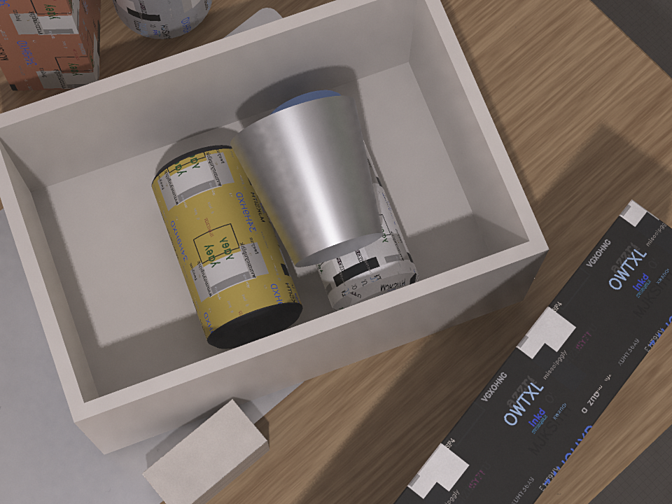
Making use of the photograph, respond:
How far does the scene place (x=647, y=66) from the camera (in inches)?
40.89

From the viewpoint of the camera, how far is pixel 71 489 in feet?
3.110

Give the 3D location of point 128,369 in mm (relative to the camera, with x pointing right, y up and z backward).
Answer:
(-139, -79, -968)

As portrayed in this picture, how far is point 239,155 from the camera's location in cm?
89.9

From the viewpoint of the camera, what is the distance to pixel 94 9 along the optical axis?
1.016 metres

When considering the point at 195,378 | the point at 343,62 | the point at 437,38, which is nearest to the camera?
the point at 195,378

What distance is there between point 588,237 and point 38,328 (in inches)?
15.04

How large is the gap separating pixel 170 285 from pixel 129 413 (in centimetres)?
13.8

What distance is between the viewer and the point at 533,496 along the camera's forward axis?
745 millimetres

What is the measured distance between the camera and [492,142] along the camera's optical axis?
0.892m

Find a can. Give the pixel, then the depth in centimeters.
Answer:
(225,248), 92.4 centimeters

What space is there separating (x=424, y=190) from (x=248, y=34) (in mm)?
177

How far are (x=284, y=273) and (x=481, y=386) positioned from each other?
0.155 m

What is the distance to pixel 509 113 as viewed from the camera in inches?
40.44

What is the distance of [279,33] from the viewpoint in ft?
2.994

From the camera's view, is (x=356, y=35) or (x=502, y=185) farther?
(x=356, y=35)

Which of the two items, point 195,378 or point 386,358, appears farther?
point 386,358

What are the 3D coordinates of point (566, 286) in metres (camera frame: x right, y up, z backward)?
(0.124, -0.019, -0.778)
